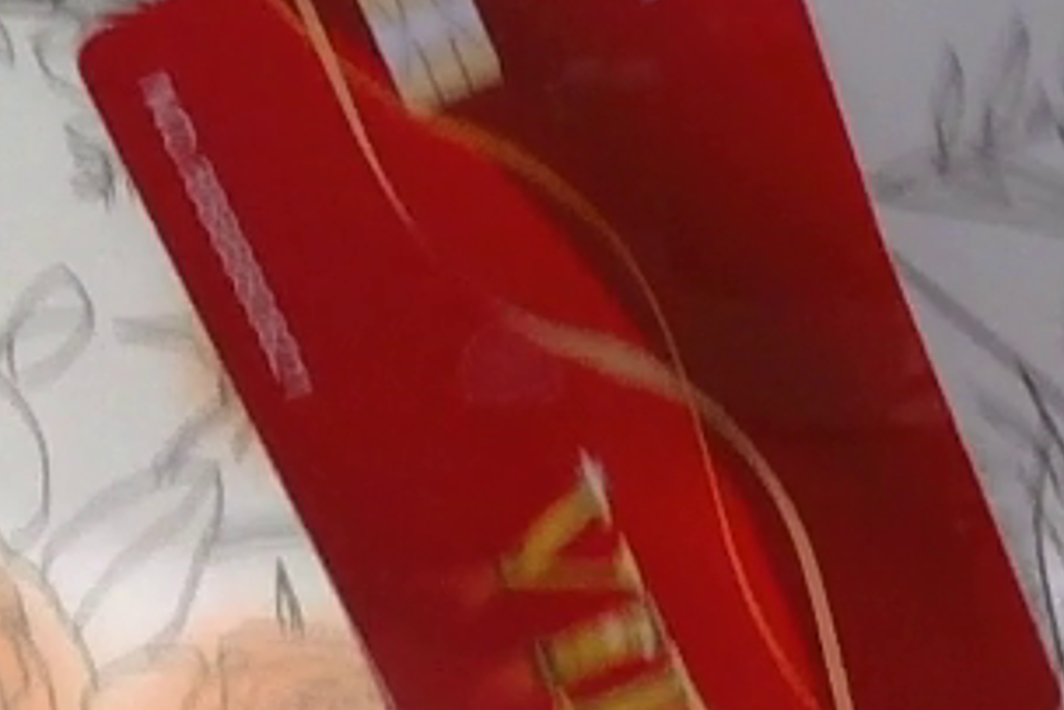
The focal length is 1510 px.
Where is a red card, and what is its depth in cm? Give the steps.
Position in the image: (477, 124)
Opposite edges: (302, 513), (880, 246)
Size in the image = √((880 - 302)² + (513 - 246)²) = 637 px
True size ≈ 5.4 cm
Depth = focal length · true size / size in the image = 1510 · 5.4 / 637 = 12.8 cm
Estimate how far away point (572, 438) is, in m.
0.126
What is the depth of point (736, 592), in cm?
12.9
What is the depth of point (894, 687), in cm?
13.0
